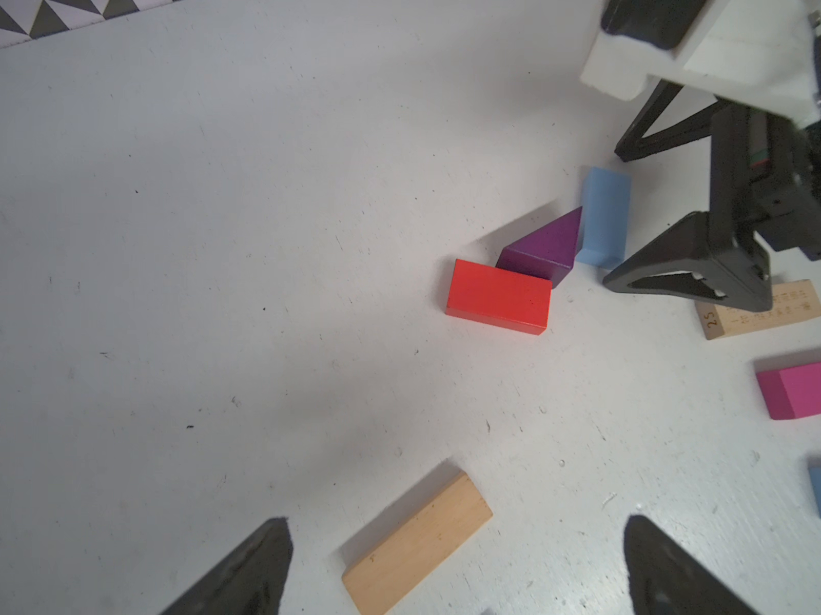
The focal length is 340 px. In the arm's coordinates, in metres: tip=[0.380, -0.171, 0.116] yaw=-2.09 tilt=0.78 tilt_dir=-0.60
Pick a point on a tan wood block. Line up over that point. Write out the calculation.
Tan wood block: at (784, 314)
Where the gripper would land: (416, 478)
Error right in the image: about 0.235 m
Error up in the image: about 0.091 m
Image right, in the arm's axes = (cos(yaw), sin(yaw)) = (cos(-2.09), sin(-2.09)) = (-0.496, -0.868)
Image up, in the arm's axes = (-sin(yaw), cos(yaw)) = (0.868, -0.496)
Move = error right * image right + error up * image up = 0.235 * (-0.496, -0.868) + 0.091 * (0.868, -0.496) = (-0.038, -0.249) m
Goal = tip + move = (0.380, -0.171) + (-0.038, -0.249) = (0.342, -0.420) m
Length of the move = sqrt((-0.038)^2 + (-0.249)^2) = 0.252 m
Already lined up (within 0.02 m)? 0.252 >= 0.02, so no
